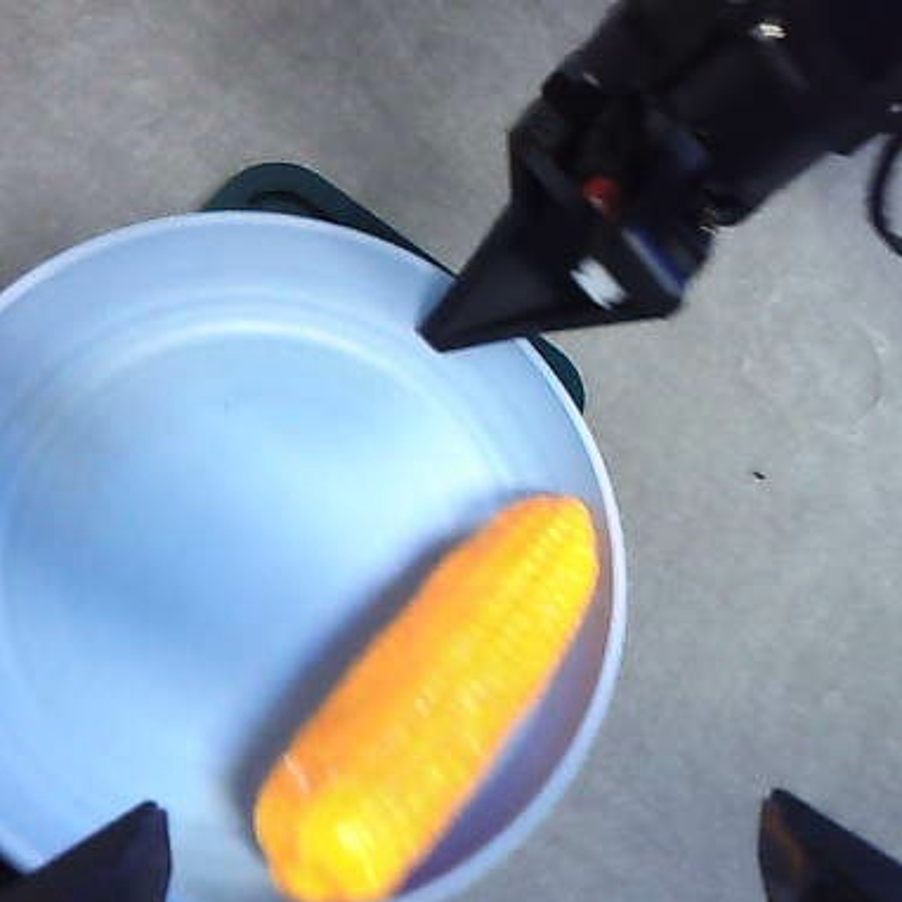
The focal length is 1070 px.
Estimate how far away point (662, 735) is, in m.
0.402
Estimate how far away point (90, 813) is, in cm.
30.8
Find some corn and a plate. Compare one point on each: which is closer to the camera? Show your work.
Corn: at (430, 702), depth ≈ 30.6 cm
Plate: at (145, 544), depth ≈ 33.7 cm
Compare the depths: 30.6 < 33.7
Closer to the camera: corn
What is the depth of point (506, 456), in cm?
37.9
